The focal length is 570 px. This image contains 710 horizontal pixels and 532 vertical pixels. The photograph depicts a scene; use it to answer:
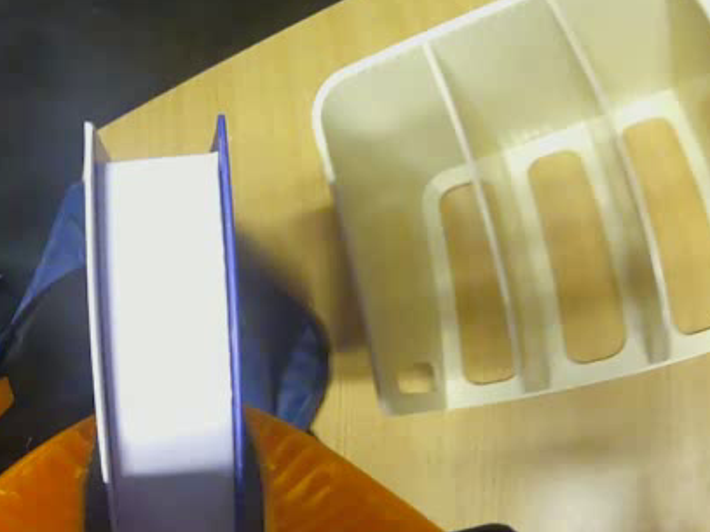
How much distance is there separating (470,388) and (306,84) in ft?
1.338

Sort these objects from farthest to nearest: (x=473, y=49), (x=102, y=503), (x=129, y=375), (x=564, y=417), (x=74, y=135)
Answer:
1. (x=74, y=135)
2. (x=564, y=417)
3. (x=473, y=49)
4. (x=129, y=375)
5. (x=102, y=503)

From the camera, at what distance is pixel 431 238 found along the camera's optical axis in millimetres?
482

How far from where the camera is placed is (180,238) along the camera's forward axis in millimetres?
132

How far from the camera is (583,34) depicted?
0.994 ft

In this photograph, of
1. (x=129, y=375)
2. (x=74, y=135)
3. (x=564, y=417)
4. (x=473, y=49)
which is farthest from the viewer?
(x=74, y=135)

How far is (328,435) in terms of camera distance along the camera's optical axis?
1.785ft

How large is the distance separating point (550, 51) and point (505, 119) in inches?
3.56

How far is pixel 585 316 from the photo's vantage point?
0.438m

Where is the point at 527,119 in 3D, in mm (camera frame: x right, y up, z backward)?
(142, 119, -409)

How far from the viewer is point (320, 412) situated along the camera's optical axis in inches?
21.54

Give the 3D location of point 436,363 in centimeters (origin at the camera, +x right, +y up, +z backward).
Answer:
(7.5, -9.5, -47.5)

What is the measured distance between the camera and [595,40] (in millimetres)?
311

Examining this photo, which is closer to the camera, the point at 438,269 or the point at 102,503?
the point at 102,503

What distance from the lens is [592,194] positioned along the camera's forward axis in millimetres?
434

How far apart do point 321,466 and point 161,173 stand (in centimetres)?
9.1

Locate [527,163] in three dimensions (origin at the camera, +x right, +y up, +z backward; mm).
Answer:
(152, 90, -453)

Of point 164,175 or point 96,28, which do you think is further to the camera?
point 96,28

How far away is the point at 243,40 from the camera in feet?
1.999

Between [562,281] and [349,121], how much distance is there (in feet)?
0.767

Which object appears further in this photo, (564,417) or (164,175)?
(564,417)

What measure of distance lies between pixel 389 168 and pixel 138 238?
319 mm

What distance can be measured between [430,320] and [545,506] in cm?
23.3
